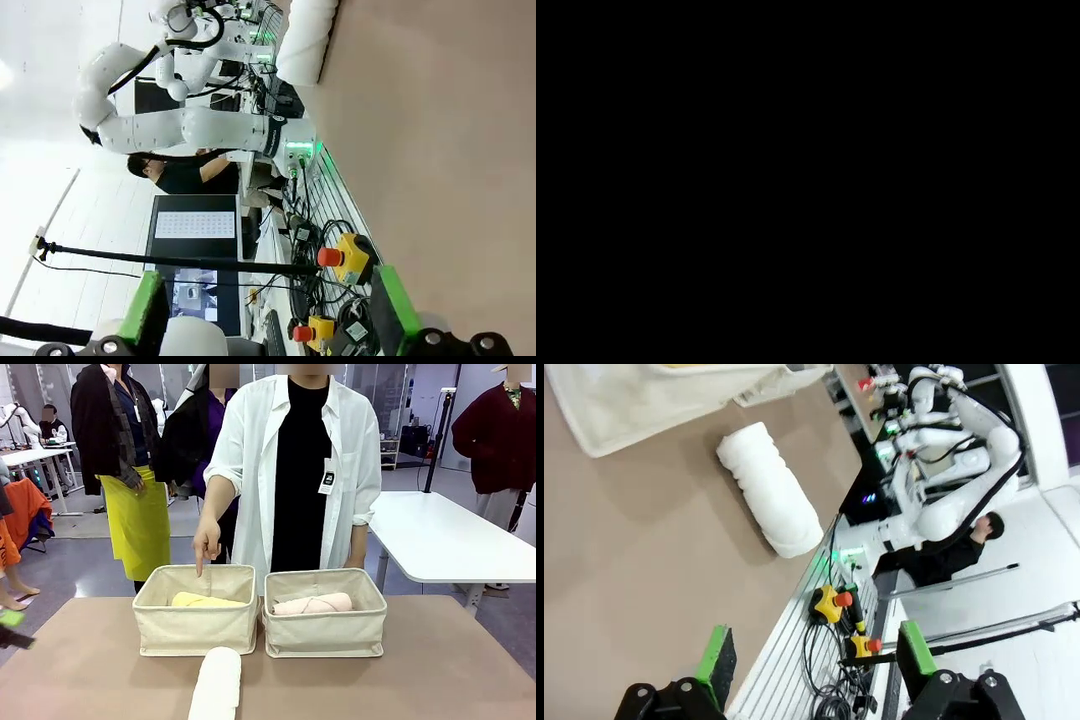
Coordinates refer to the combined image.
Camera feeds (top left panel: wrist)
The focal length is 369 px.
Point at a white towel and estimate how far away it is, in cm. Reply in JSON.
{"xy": [312, 16], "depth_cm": 59.8}
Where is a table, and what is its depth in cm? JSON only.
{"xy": [478, 165], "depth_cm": 26.2}
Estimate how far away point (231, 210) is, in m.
1.544
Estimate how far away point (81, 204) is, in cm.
365.0
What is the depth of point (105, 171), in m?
4.227
